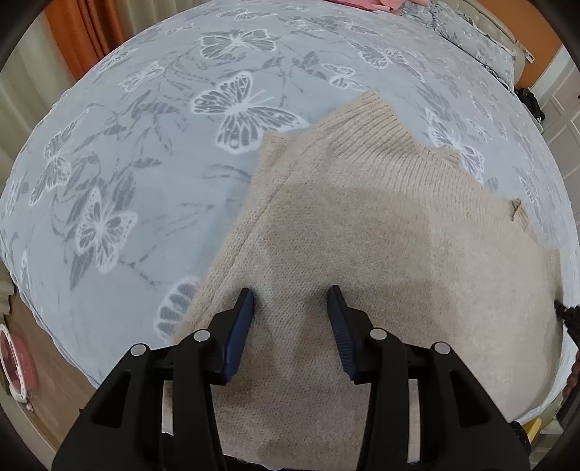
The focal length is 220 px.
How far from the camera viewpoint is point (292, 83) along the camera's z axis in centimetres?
19.7

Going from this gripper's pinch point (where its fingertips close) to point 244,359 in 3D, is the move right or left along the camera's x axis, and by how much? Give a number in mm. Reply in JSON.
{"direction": "left", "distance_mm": 24}

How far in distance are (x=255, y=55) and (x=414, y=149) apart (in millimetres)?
225

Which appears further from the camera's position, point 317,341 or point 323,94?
point 323,94

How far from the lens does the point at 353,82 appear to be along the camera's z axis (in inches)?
8.43

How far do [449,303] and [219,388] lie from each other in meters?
0.16

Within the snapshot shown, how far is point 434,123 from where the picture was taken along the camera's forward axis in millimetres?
215

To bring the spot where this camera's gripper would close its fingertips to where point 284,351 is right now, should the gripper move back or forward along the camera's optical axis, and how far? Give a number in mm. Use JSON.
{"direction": "back", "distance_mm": 22}

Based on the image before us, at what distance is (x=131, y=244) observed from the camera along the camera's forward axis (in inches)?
4.99

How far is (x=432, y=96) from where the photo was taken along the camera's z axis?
24.5 centimetres

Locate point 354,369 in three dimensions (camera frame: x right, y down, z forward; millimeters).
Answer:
(22, 46, 64)

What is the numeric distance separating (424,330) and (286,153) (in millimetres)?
152

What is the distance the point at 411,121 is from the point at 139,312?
0.31 metres

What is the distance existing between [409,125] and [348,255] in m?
0.18

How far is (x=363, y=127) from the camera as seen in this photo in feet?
0.49

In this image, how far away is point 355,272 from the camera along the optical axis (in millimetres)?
126

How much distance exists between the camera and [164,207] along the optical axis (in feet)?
0.45

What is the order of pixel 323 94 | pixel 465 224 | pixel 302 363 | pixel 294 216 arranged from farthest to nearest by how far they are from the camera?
pixel 323 94 > pixel 465 224 > pixel 294 216 > pixel 302 363

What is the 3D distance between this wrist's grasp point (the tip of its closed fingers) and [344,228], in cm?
5.1

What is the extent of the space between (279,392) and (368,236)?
10.6 cm

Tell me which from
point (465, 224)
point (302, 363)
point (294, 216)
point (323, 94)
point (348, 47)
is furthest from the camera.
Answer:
point (348, 47)

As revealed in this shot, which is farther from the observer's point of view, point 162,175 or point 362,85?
point 362,85

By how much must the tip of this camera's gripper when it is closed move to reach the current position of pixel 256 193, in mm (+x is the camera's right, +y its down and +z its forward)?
(-20, -60, 1)

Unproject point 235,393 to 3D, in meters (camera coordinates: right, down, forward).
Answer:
(-0.030, 0.087, 0.097)

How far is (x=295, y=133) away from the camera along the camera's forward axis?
0.559ft

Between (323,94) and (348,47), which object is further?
(348,47)

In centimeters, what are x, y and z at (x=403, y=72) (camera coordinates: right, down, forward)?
(18.6, -26.6, 25.6)
